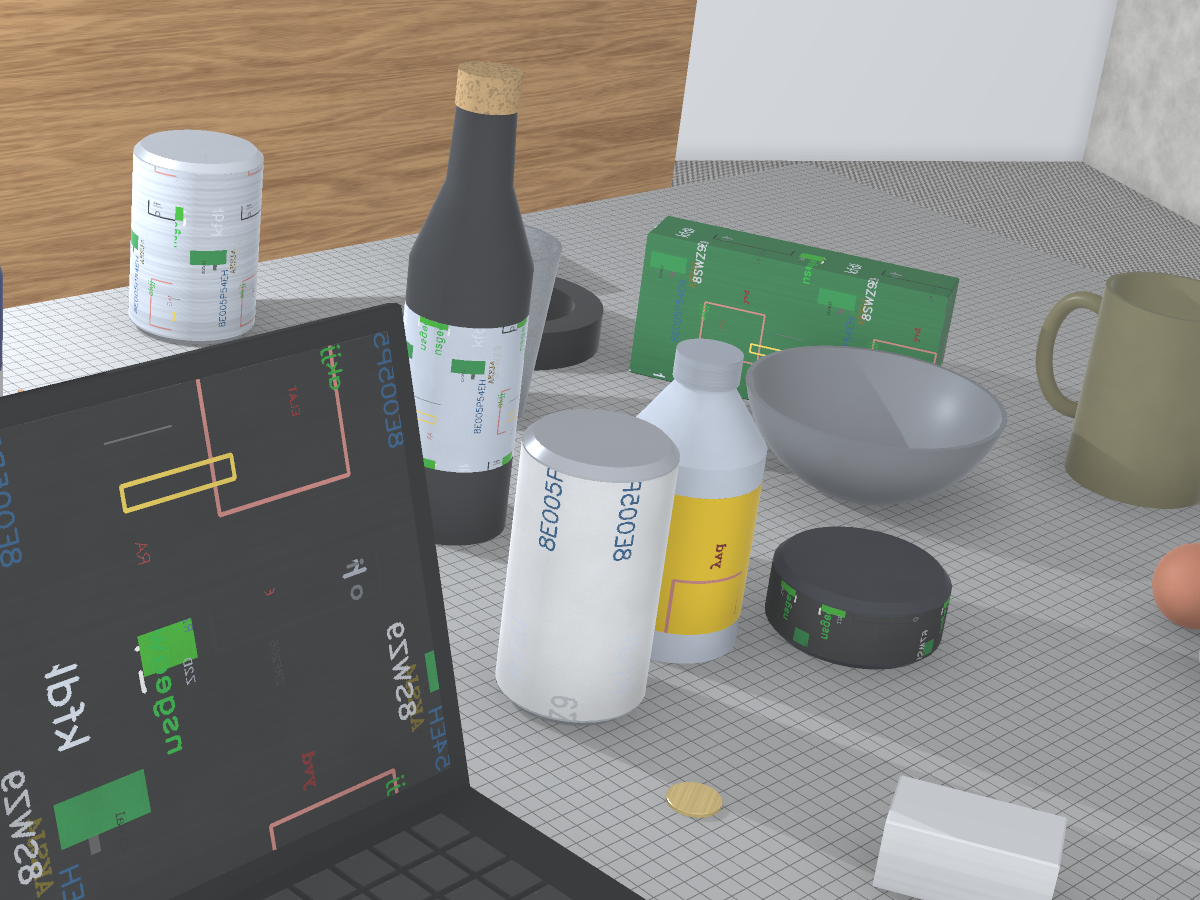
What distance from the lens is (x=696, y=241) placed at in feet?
4.03

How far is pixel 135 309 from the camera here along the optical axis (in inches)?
48.43

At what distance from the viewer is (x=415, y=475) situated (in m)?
0.80

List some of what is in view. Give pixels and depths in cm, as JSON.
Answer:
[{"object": "can", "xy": [195, 236], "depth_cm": 119.7}]

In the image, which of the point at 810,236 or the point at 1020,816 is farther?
the point at 810,236

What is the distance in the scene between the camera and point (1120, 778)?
90.9 cm

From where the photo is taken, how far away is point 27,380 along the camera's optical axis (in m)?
1.15

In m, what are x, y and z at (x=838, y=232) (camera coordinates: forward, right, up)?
(1.577, 0.179, 0.163)

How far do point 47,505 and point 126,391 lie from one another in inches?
1.87

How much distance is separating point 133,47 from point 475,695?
69.1 cm

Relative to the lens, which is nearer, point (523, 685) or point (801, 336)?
point (523, 685)

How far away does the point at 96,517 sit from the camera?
693 mm

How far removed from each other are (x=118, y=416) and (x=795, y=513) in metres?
0.50

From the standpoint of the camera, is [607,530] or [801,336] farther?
[801,336]

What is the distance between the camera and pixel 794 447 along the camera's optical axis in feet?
3.63

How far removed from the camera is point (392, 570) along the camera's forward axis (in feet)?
2.59

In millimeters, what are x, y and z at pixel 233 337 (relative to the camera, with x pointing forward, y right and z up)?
(1237, -216, 66)

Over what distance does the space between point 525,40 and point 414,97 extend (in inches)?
4.62
